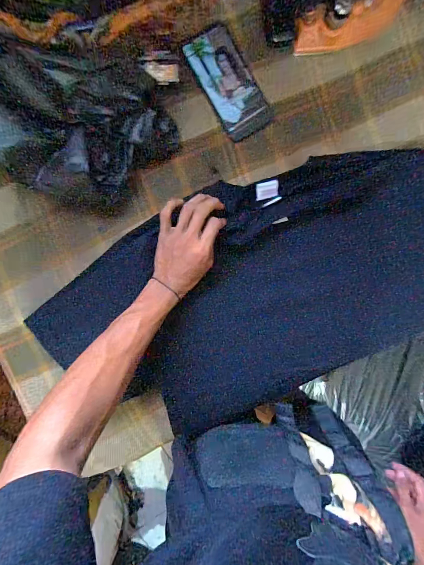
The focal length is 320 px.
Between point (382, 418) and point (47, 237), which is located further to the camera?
point (382, 418)

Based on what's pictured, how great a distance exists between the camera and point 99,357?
1.267 ft

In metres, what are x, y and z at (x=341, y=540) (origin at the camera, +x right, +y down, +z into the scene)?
(0.120, 0.240, 0.300)

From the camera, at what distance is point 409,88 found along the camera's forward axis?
540mm

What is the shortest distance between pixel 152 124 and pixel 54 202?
19.3 centimetres

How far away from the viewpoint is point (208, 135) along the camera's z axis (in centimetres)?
52.1

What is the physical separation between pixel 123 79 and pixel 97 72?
0.117 feet

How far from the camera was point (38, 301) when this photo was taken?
525 millimetres

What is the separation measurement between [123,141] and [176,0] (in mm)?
206

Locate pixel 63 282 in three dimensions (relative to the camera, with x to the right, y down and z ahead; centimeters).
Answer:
(-24.2, 0.0, 52.6)

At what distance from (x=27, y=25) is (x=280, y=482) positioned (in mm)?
653

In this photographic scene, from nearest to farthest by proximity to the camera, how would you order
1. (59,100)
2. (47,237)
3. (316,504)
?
(316,504) < (59,100) < (47,237)

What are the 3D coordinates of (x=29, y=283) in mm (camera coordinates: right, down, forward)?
(-294, 2, 519)

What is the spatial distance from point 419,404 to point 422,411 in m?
0.03

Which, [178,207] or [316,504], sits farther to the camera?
[178,207]

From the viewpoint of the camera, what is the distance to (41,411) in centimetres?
33.1

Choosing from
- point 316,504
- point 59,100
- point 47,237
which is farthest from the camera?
point 47,237

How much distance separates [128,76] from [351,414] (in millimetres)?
1260

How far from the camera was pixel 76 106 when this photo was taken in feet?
1.50

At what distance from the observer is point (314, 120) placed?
1.793 feet

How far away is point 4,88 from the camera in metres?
0.42

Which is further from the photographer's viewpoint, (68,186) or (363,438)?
(363,438)

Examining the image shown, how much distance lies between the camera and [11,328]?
1.714 ft
